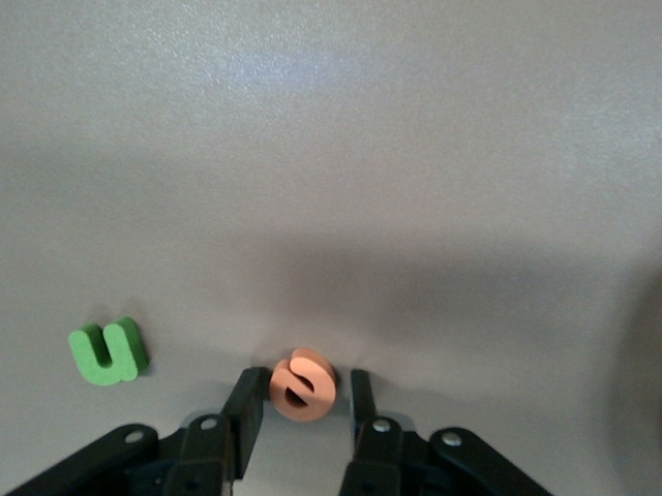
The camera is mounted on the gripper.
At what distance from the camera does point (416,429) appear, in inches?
~6.3 in
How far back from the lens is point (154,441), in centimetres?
~11.3 cm
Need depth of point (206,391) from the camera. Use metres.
~0.161 m
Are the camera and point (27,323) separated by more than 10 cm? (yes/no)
yes
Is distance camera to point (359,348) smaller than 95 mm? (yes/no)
no
